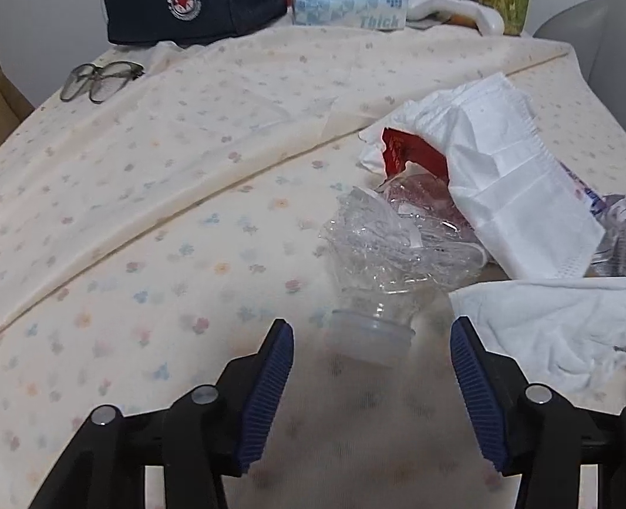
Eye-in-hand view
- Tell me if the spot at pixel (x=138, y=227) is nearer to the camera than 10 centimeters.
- no
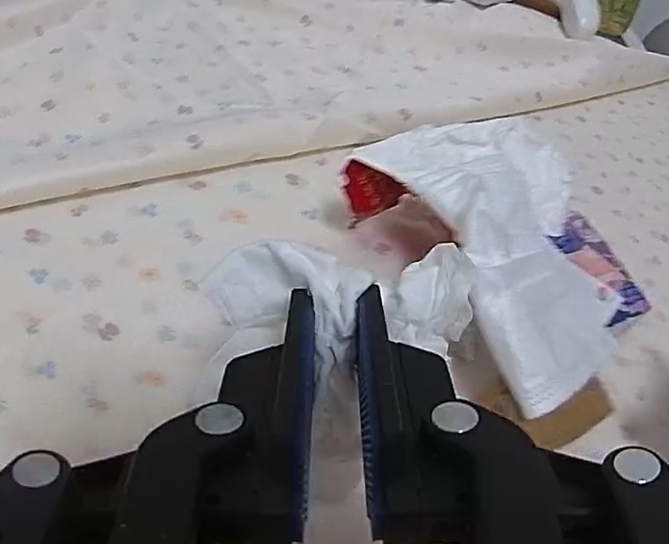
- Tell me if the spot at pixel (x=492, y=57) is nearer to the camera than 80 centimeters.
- yes
